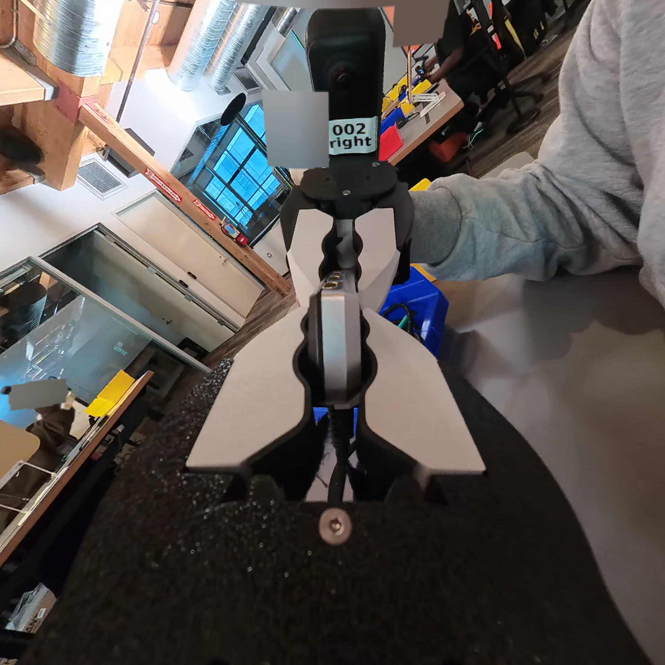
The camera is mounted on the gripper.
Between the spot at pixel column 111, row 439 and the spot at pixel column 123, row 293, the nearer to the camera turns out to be the spot at pixel column 111, row 439.
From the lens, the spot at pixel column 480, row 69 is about 2.31 m away.
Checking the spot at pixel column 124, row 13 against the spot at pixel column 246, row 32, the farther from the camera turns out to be the spot at pixel column 246, row 32.
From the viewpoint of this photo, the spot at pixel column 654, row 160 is 0.18 m away.
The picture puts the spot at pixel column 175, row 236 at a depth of 4.69 m.
